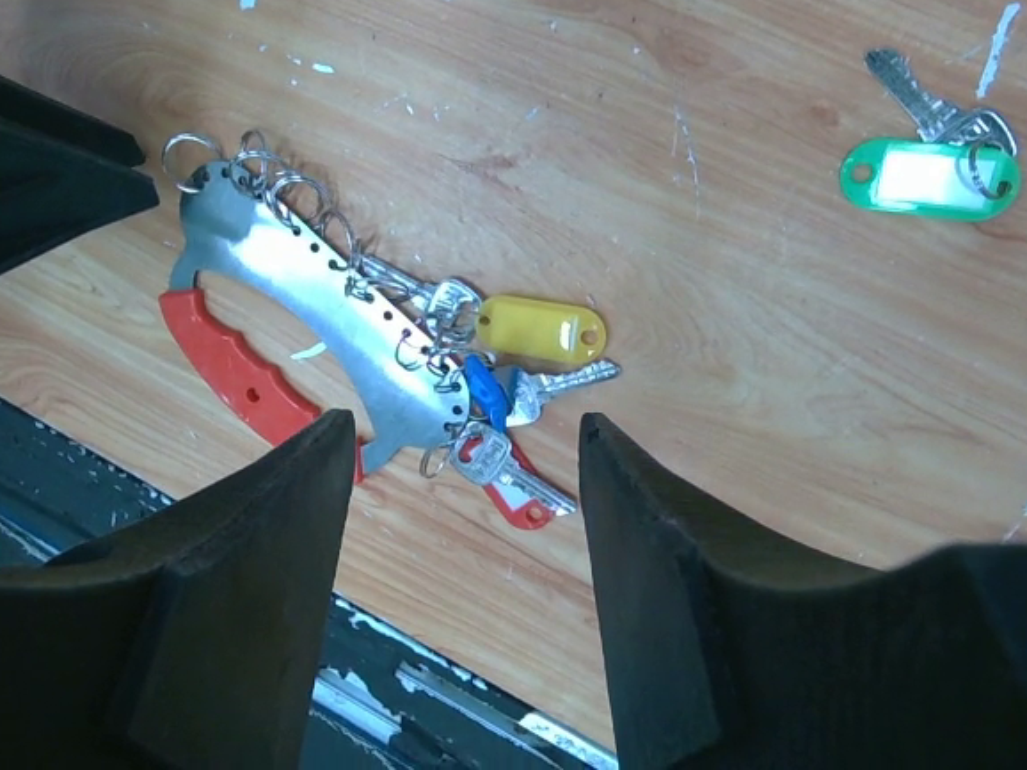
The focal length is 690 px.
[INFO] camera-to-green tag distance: 21.3 centimetres.
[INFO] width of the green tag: 2.1 centimetres.
